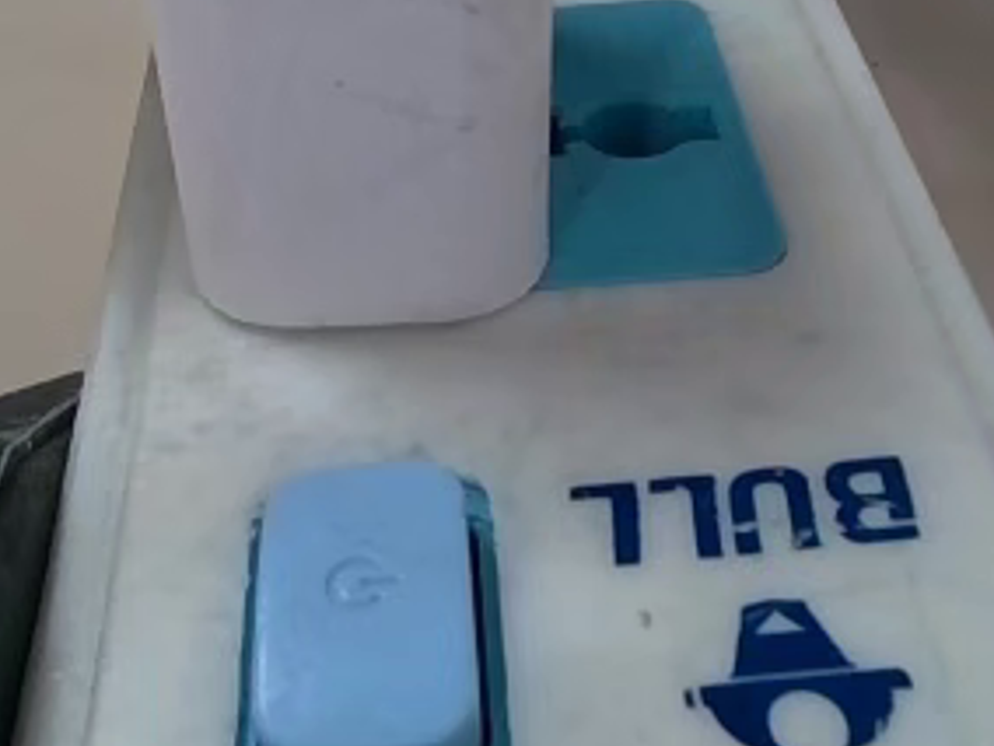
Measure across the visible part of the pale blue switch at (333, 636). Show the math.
True size ≈ 1.1 cm
Edges: (248, 642), (476, 628)
Size in the image = √((476 − 248)² + (642 − 628)²) = 228 px
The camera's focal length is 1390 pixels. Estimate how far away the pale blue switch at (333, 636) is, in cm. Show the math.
Distance from the camera = focal length × true size / size in the image = 1390 × 1.1 / 228 = 6.7 cm
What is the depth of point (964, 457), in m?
0.078
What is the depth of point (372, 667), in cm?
6.7
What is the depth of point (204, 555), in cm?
7.5
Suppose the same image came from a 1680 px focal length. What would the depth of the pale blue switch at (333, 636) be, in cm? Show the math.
Distance from the camera = focal length × true size / size in the image = 1680 × 1.1 / 228 = 8.1 cm
